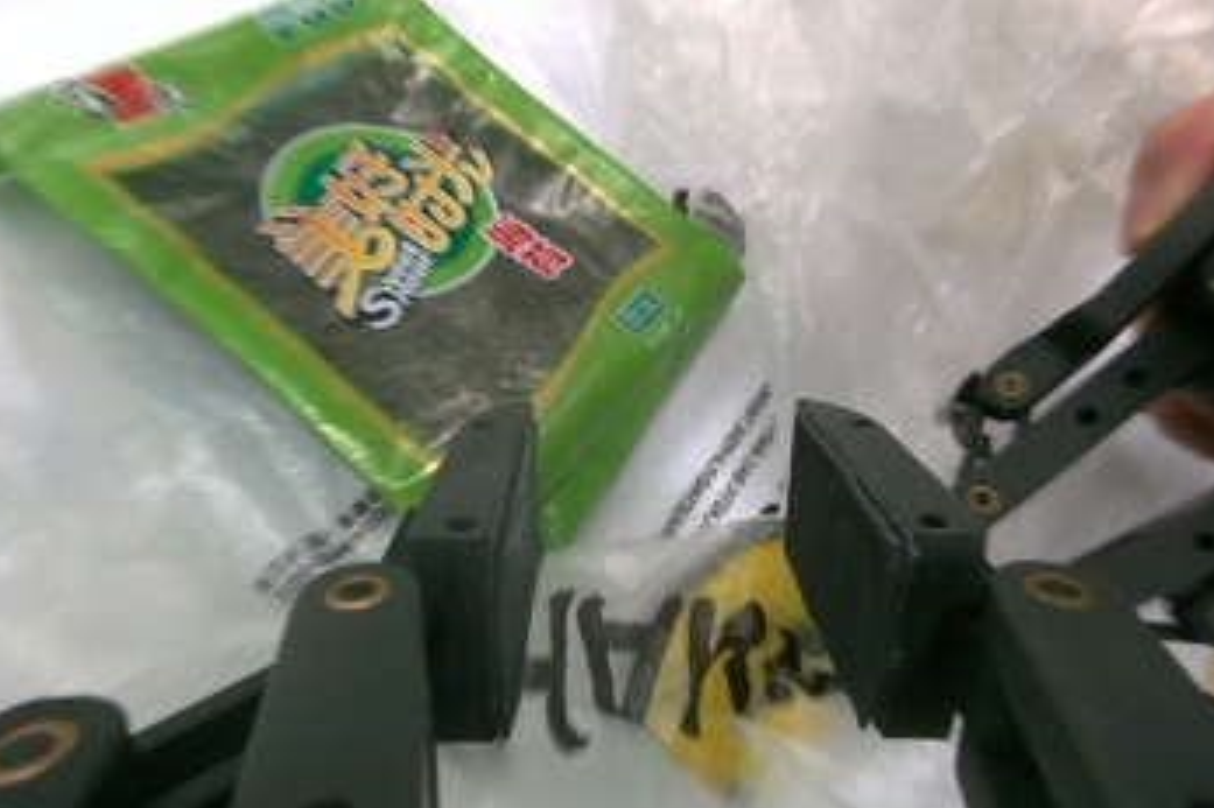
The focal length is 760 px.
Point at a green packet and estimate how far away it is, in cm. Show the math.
Location: (397, 236)
Edges: (129, 60), (645, 420)
Size in pixels = √((645 − 129)² + (420 − 60)²) = 629 px
True size ≈ 13.9 cm
Depth = focal length × true size ÷ size in pixels = 760 × 13.9 ÷ 629 = 16.8 cm
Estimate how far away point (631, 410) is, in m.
0.17
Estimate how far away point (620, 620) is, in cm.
15.3
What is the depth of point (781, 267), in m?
0.22
